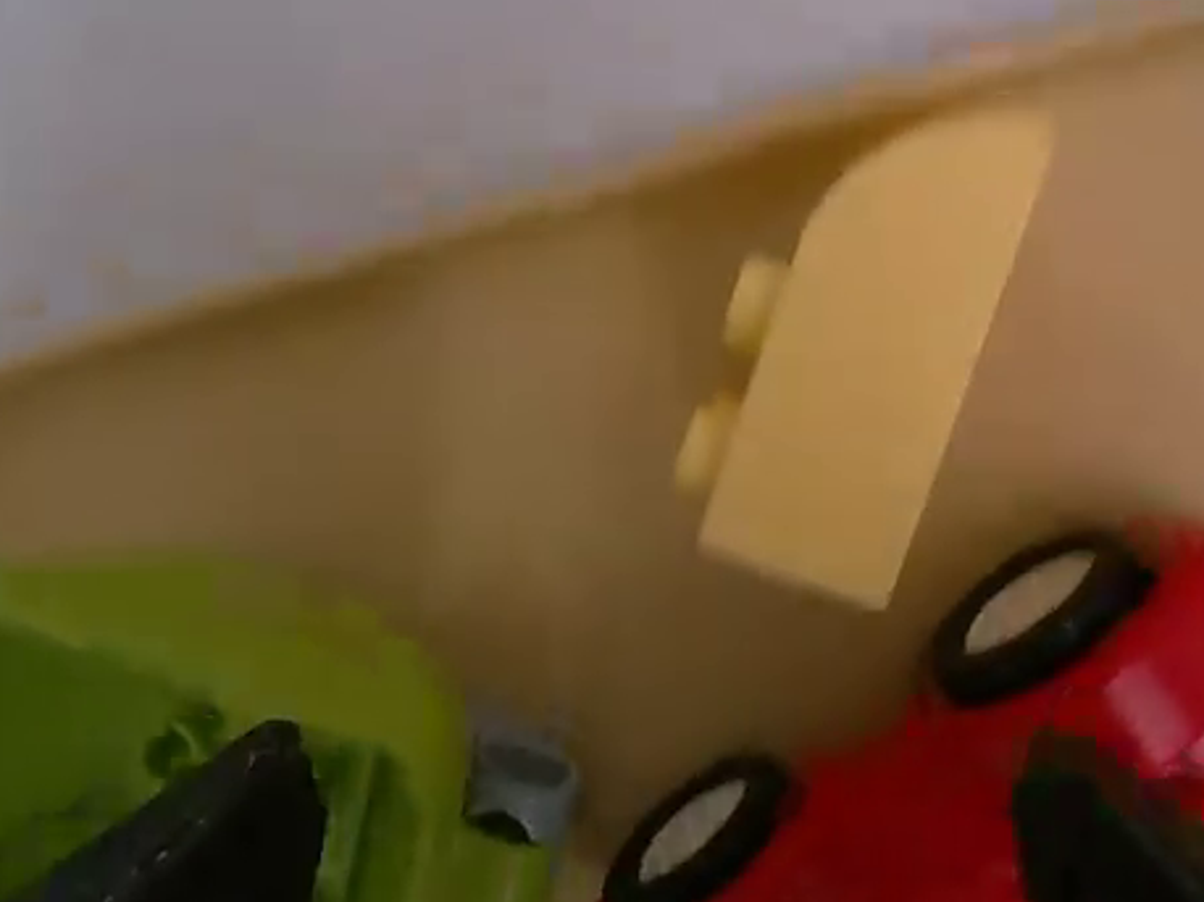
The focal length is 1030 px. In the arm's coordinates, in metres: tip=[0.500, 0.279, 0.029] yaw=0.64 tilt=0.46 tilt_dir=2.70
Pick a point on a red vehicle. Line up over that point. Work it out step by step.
Red vehicle: at (847, 892)
Spot straight below the gripper: (733, 652)
Offset right in the picture ≈ 0.016 m
Offset up in the picture ≈ -0.018 m
Picture right, in the arm's axes = (cos(yaw), sin(yaw)) = (cos(0.64), sin(0.64)) = (0.802, 0.597)
Picture up, in the arm's axes = (-sin(yaw), cos(yaw)) = (-0.597, 0.802)
Move = offset right × picture right + offset up × picture up = 0.016 × (0.802, 0.597) + (-0.018) × (-0.597, 0.802) = (0.024, -0.005) m
Goal = tip + move = (0.500, 0.279) + (0.024, -0.005) = (0.524, 0.274) m
Distance to move = √(0.024² + (-0.005)²) = 0.025 m
Lined up before the move (within 0.02 m)? 0.025 ≥ 0.02, so no
